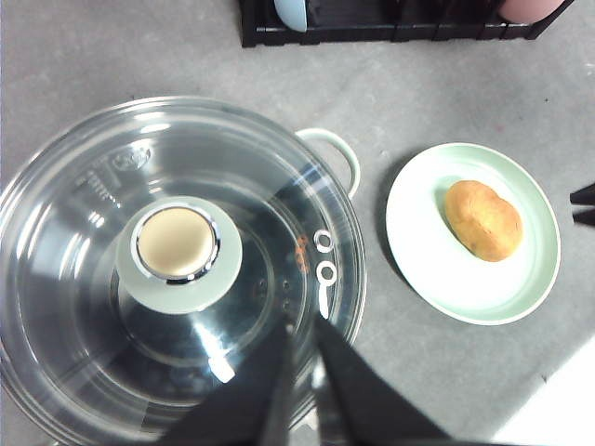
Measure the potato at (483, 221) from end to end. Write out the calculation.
Real size: about 9.2 cm
Endpoints: (448, 189), (514, 249)
Apparent size = sqrt((514 - 448)^2 + (249 - 189)^2) = 89 px
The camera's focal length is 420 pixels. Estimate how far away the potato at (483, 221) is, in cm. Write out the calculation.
Depth = focal length * real size / apparent size = 420 * 9.2 / 89 = 43.4 cm
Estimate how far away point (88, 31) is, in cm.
47.0
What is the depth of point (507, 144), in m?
0.533
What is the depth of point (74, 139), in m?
0.286
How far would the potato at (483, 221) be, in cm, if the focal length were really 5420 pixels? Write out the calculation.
Depth = focal length * real size / apparent size = 5420 * 9.2 / 89 = 560.3 cm
